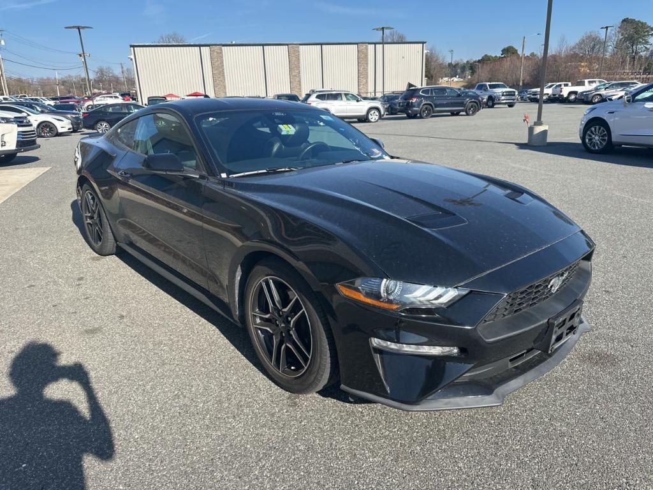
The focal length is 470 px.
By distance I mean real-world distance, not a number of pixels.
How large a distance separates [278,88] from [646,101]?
152 feet

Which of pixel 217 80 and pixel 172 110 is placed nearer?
pixel 172 110

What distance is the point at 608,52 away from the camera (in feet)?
213

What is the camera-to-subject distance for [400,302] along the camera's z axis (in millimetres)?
2014

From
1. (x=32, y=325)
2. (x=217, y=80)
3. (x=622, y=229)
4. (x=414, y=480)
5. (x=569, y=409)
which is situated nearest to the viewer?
(x=414, y=480)

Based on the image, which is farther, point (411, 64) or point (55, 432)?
point (411, 64)

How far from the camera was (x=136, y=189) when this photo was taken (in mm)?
3803

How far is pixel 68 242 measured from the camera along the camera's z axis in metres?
5.61

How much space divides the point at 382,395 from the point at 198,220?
166cm

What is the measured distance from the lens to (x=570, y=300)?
238 cm

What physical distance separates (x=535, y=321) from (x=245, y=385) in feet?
5.35

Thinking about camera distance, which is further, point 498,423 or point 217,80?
point 217,80

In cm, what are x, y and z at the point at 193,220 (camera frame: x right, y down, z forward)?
(-88, -16, 310)

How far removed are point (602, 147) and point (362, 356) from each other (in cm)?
1129

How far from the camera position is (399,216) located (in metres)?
2.43

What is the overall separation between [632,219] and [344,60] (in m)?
51.5

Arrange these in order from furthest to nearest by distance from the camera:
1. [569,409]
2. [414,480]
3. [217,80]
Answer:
[217,80] > [569,409] > [414,480]

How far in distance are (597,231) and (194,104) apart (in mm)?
4591

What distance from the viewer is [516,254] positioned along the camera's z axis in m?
2.26

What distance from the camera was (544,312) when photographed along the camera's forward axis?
222cm

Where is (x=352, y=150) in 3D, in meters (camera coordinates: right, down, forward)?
(0.21, -0.77, 3.80)

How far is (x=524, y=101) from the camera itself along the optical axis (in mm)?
47188

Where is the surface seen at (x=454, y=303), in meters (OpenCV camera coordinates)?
(0.55, 0.25, 2.02)
